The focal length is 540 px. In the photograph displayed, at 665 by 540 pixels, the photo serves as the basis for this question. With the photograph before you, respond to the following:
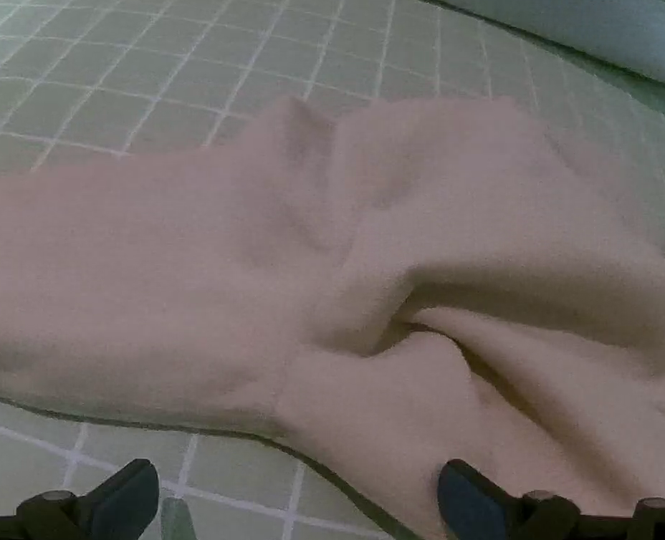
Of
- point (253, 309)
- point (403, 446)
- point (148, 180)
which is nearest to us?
point (403, 446)

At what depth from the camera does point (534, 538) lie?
0.077 metres

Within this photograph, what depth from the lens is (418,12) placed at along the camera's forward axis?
0.397 meters

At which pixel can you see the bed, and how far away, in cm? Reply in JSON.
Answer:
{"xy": [127, 37], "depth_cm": 29.9}

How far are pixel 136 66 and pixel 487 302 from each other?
0.762ft

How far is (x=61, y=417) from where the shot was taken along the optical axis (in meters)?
0.162

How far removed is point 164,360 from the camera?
0.527ft

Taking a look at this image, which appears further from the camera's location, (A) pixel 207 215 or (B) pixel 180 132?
(B) pixel 180 132

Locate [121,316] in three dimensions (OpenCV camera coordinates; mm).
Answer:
(-69, 14, 167)

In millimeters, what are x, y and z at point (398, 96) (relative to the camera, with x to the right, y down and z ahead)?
(40, -106, 311)

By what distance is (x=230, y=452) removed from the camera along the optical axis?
0.169m

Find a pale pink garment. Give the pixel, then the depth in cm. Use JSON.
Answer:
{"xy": [271, 281], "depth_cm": 18.0}

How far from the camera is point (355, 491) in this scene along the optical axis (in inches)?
6.64

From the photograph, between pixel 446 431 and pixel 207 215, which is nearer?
pixel 446 431

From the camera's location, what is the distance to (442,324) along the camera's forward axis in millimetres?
185

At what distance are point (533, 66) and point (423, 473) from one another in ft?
1.179

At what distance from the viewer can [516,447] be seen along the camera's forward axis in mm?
178

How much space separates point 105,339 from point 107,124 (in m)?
0.138

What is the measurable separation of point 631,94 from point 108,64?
43.4 centimetres
